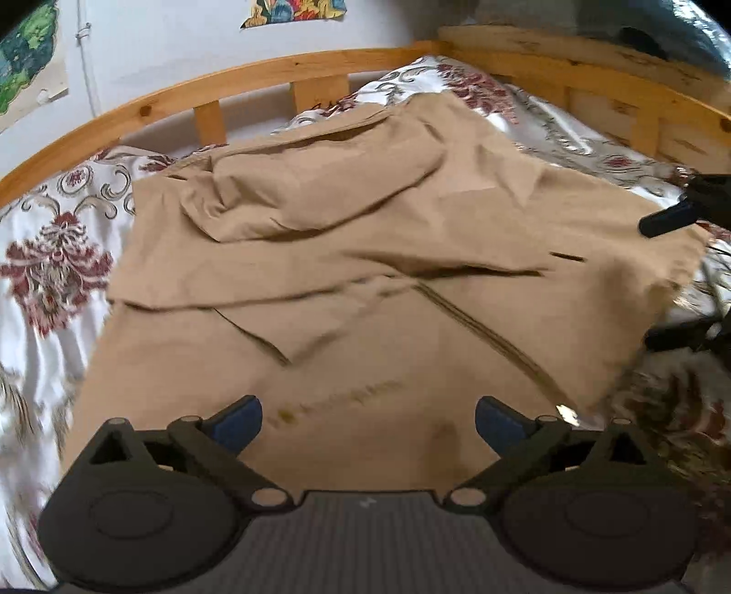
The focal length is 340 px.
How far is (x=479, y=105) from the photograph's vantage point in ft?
1.403

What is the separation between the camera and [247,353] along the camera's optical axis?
0.711 ft

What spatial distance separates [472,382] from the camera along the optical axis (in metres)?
0.182

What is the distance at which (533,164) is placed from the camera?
13.03 inches

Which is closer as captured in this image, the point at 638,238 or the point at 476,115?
the point at 638,238

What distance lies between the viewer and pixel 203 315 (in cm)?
24.6

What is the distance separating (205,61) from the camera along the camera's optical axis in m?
0.429

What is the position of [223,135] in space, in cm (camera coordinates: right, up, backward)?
(-25.5, 31.4, -49.1)

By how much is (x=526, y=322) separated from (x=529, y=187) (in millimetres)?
190

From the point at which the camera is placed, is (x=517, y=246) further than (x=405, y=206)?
No

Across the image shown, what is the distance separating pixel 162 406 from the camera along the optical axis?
0.569ft

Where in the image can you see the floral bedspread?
(55, 255)

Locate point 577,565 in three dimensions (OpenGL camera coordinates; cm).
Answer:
(3.2, -3.9, -3.5)

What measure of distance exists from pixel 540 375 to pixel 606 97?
517 mm

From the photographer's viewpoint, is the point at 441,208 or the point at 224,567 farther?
the point at 441,208

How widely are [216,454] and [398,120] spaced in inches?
17.63

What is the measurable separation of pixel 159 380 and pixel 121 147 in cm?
45.9

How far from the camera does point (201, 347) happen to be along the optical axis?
21.8 cm
